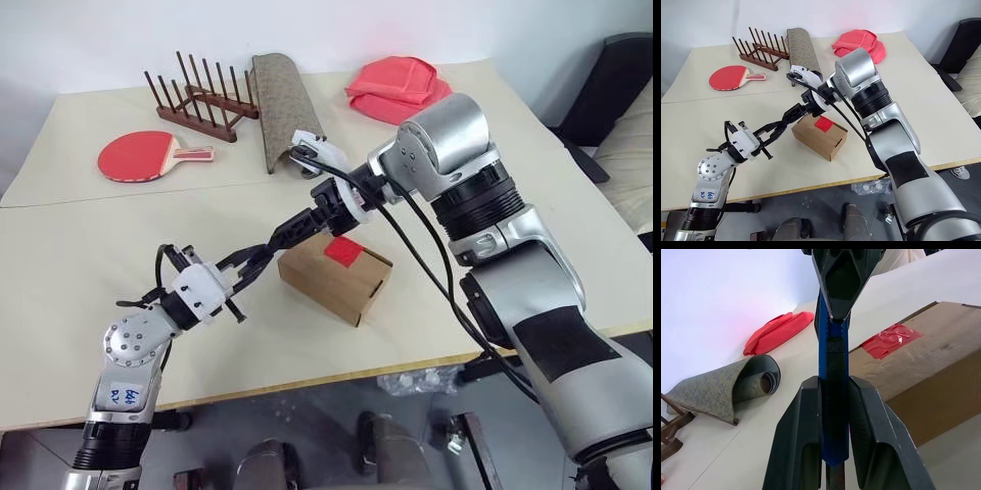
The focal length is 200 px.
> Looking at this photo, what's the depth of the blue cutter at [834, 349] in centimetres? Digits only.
8.8
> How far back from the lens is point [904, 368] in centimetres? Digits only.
14.5
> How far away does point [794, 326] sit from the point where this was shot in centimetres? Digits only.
62.0
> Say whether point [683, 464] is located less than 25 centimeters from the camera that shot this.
no
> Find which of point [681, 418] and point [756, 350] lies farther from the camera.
point [756, 350]
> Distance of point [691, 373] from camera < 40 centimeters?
no
